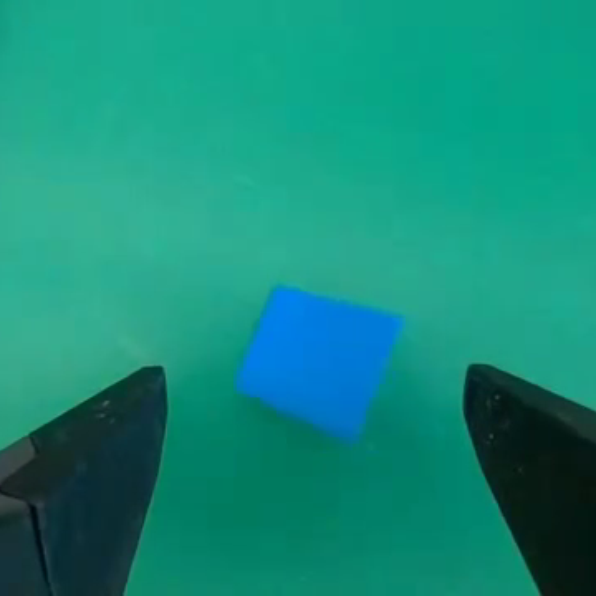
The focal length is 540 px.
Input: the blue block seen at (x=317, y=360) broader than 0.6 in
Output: Yes.
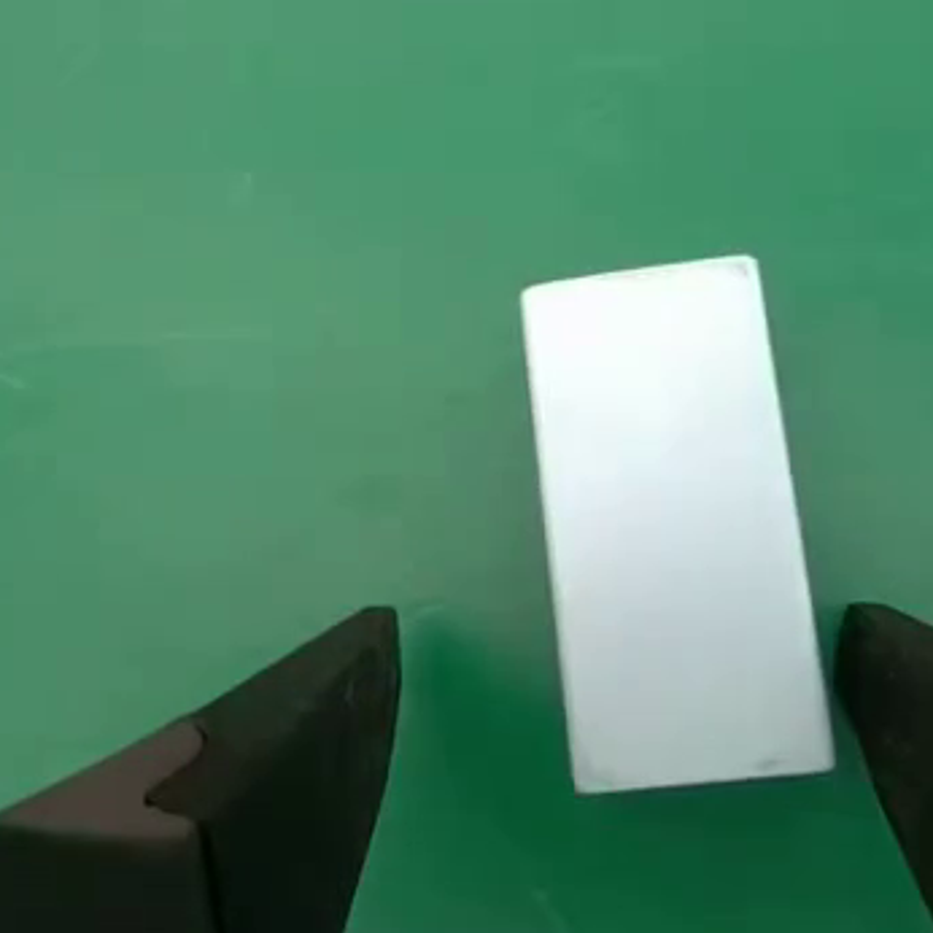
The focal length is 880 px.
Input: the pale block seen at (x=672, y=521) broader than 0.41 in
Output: Yes.
